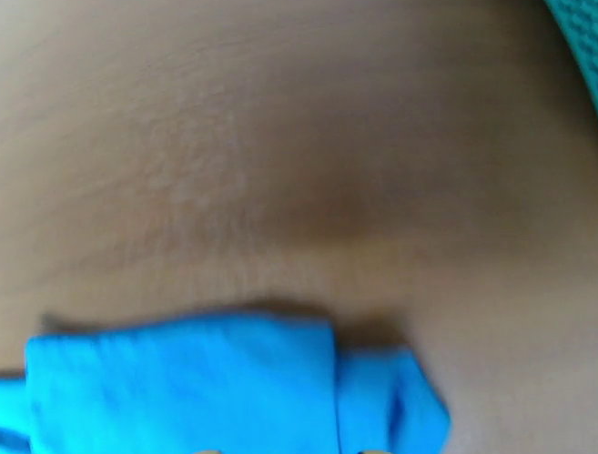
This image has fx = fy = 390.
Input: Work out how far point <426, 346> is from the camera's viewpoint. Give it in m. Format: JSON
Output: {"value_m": 0.147}
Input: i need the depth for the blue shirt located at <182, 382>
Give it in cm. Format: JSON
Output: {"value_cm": 14.8}
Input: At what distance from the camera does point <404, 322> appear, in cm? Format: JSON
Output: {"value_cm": 14.8}
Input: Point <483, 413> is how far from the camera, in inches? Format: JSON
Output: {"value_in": 5.6}
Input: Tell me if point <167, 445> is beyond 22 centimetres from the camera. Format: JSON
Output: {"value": false}
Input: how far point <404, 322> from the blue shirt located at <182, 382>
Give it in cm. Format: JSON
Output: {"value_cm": 9.7}
